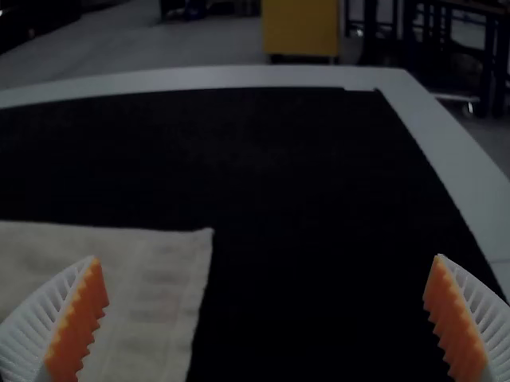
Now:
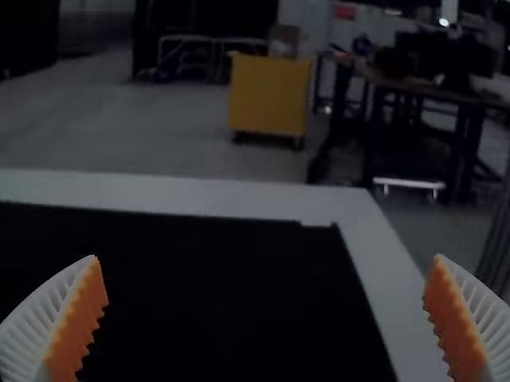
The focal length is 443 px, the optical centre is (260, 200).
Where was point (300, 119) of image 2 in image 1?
[334, 40]
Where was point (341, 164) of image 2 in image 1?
hidden
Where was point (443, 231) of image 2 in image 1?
[482, 140]
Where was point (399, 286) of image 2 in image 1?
[448, 136]
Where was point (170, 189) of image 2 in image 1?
[209, 72]
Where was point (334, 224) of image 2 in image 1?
[376, 89]
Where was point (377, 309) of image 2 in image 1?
[429, 152]
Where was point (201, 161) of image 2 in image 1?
hidden
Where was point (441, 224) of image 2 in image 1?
[479, 134]
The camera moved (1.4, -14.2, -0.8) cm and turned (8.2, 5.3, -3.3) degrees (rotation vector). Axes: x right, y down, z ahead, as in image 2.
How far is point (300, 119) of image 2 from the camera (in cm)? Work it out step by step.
Match in image 1: (334, 40)
Lens distortion: too large to triangulate
Depth by eye ≈ 373.4 cm
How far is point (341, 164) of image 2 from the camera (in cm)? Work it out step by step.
Match in image 1: hidden, so can't triangulate
Depth by eye ≈ 340.8 cm
